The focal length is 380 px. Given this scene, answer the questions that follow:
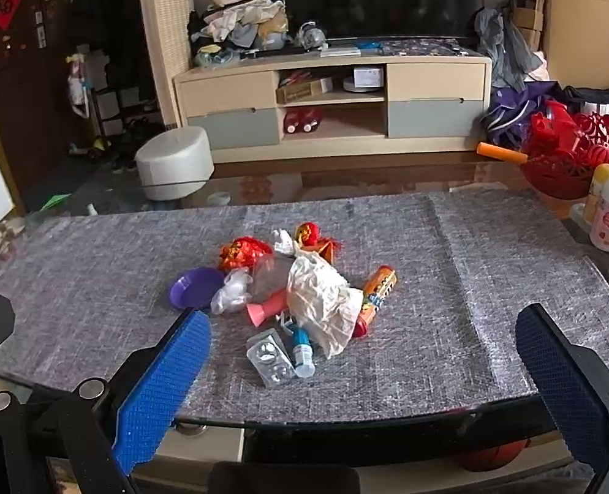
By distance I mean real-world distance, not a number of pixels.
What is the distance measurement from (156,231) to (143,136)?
5.635ft

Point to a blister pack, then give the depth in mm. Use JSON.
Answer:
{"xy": [270, 358], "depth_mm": 348}

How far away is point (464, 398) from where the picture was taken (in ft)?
1.020

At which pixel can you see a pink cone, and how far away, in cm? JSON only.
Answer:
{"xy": [266, 308], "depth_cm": 41.4}

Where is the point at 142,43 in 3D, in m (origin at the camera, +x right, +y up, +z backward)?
(-0.966, 1.107, -1.773)

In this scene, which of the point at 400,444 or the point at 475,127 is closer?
the point at 400,444

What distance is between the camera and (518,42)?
1.396 meters

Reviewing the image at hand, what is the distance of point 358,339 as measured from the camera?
15.49 inches

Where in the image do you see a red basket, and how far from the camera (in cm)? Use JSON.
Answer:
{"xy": [572, 158], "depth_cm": 46.6}

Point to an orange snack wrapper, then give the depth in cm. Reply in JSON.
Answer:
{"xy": [379, 283], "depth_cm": 42.3}

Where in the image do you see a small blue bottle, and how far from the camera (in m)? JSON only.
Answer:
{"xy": [302, 345], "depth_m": 0.373}

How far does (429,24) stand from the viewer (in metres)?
1.659

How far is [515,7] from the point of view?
1.417 m

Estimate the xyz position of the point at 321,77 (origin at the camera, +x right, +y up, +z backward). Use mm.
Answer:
(68, 805, -1670)

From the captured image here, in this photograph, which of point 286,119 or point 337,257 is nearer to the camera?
point 337,257

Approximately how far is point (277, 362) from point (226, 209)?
1.204ft

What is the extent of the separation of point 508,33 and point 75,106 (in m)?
2.576

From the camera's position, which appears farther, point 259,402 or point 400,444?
point 400,444

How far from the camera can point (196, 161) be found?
147.1cm

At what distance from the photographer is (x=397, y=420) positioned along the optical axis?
1.014 ft

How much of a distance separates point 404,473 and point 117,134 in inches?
91.31

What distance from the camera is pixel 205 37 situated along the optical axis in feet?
5.555
